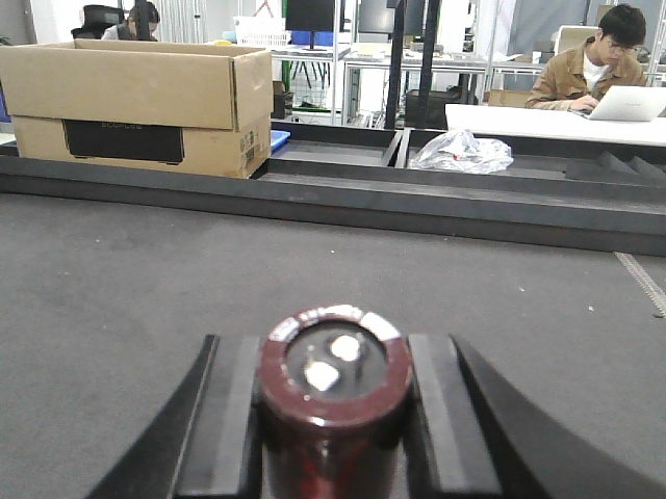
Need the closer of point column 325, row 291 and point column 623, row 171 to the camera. point column 325, row 291
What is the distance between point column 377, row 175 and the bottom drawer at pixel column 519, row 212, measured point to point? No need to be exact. I'd need a view that shows the bottom drawer, and this one doesn't.
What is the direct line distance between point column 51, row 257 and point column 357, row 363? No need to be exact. approximately 86 cm
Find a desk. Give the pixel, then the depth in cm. column 105, row 291, 73 cm
